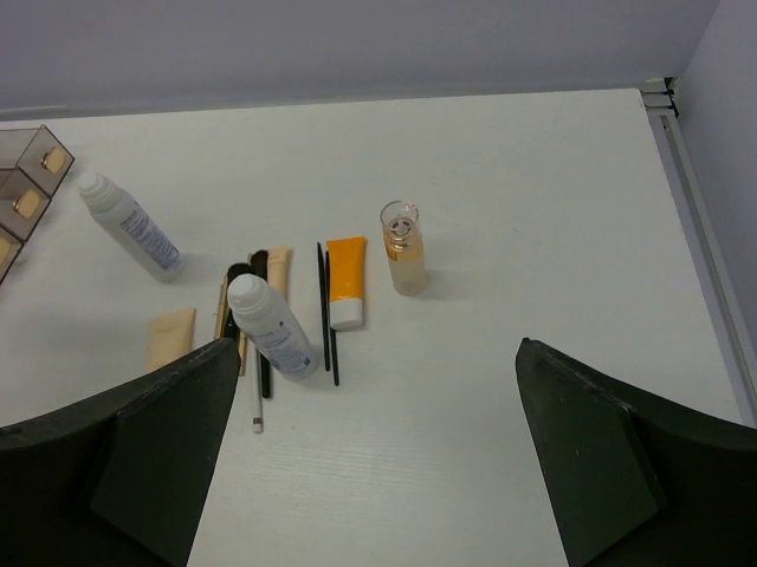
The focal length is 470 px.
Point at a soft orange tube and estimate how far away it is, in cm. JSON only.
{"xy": [345, 253], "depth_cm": 52.7}
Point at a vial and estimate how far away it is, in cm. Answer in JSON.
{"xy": [403, 242], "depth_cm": 42.6}
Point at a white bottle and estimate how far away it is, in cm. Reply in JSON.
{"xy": [114, 209], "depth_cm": 45.0}
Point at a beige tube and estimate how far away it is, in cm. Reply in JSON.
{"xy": [172, 330], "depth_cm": 50.7}
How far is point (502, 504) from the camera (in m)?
0.385
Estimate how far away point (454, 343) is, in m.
0.465
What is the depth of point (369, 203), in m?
0.574
